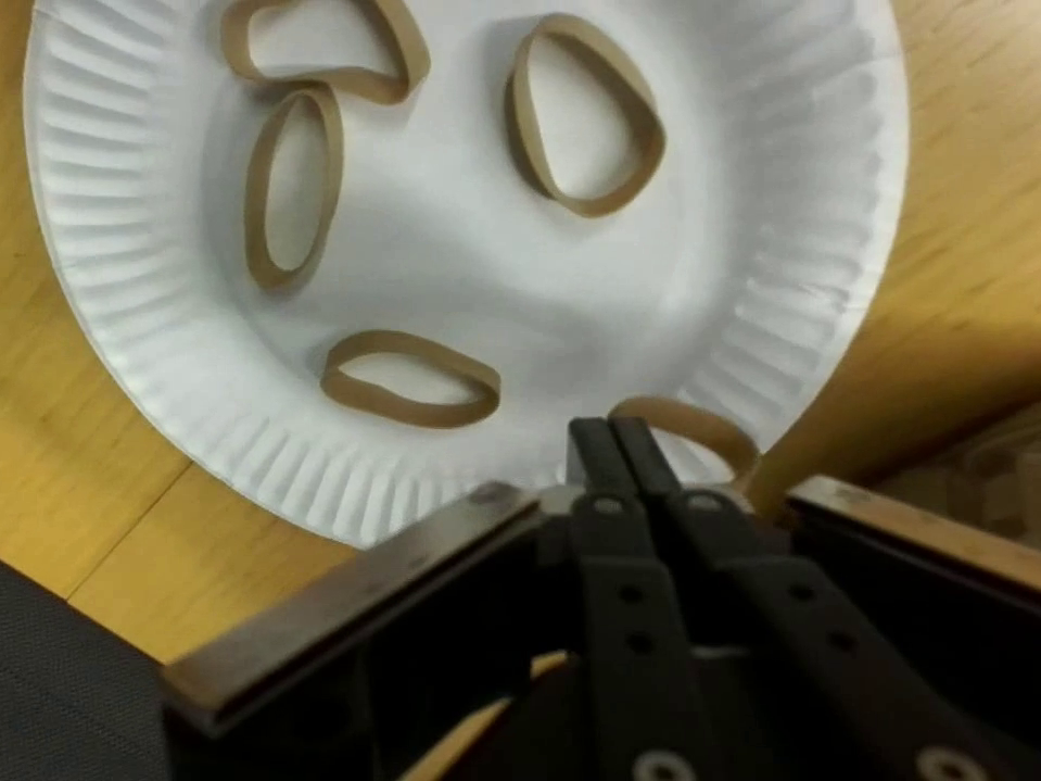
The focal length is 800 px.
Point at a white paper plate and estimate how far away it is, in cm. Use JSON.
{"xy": [109, 173], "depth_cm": 21.9}
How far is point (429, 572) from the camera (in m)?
0.10
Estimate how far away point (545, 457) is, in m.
0.25
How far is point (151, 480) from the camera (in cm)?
28.5
